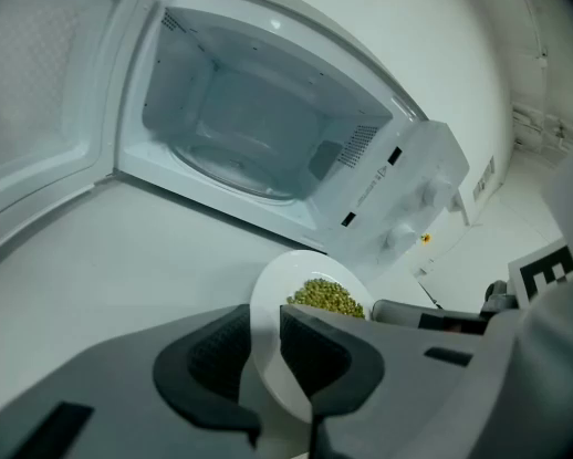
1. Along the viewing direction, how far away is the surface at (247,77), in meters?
0.297 meters
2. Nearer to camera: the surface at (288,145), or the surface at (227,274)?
The surface at (227,274)
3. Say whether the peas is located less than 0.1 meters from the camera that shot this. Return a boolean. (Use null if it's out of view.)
False
